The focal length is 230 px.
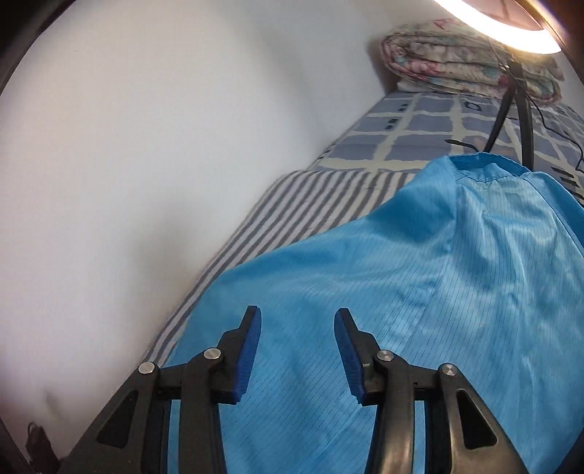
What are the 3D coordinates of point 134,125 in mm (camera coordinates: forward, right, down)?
(237, -234, -191)

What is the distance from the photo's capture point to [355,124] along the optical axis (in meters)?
0.558

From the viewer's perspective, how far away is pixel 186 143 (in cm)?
30.9

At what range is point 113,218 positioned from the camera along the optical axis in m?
0.259

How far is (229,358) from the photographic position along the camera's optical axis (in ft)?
0.247

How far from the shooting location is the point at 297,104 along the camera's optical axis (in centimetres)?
43.7

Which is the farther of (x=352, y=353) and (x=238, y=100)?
(x=238, y=100)

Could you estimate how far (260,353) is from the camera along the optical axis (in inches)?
8.12

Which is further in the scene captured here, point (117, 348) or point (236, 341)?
point (117, 348)

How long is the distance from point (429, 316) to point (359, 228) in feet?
0.441

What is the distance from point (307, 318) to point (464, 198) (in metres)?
0.217

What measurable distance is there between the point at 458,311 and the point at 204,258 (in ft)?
1.270

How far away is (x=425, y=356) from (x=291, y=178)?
0.366 m

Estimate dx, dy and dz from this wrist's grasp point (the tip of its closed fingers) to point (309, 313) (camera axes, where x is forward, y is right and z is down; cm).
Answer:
(9.0, 1.8, 2.5)

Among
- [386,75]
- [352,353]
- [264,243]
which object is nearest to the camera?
[352,353]

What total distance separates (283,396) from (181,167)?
34.9cm

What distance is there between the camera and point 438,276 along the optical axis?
7.09 inches

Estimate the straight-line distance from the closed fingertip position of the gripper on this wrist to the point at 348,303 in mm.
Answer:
98

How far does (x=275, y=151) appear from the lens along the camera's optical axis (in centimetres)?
43.5

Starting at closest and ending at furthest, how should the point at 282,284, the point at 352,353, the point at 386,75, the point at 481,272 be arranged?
the point at 352,353, the point at 481,272, the point at 282,284, the point at 386,75

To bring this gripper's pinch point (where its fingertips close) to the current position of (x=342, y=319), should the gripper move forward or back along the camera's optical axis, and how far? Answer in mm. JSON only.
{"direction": "back", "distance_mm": 32}

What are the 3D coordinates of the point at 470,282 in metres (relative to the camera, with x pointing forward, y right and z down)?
(0.156, 0.164, 0.027)

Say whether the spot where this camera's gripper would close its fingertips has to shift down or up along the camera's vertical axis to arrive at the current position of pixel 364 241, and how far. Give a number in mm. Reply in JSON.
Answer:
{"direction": "up", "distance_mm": 49}

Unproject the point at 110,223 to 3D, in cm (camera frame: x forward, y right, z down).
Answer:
(25.8, -27.0, -4.4)

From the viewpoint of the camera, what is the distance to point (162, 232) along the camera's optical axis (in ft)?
1.066

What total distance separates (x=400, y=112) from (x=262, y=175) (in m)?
0.454

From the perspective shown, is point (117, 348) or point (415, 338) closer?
point (415, 338)
